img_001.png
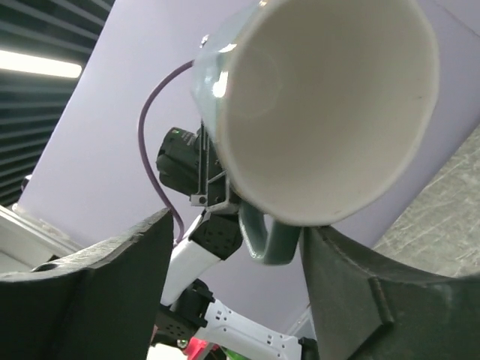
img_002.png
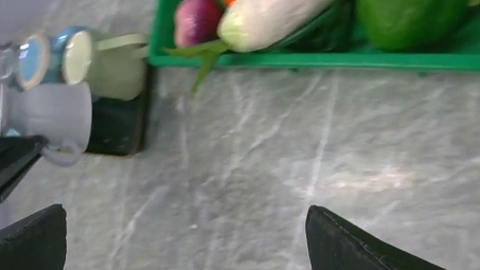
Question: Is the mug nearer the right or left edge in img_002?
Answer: left

